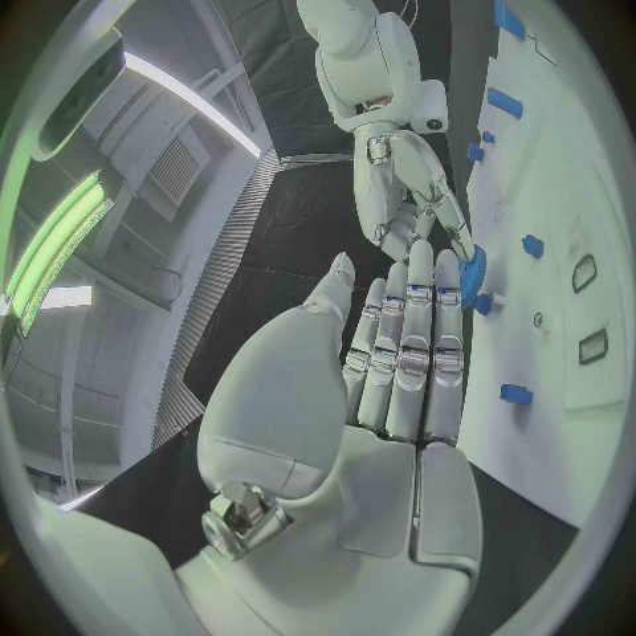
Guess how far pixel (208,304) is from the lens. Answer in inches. The depth is 47.1 in.
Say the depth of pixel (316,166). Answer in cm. 111.6 cm.
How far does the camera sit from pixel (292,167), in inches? 47.8 in from the camera.
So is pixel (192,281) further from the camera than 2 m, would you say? no
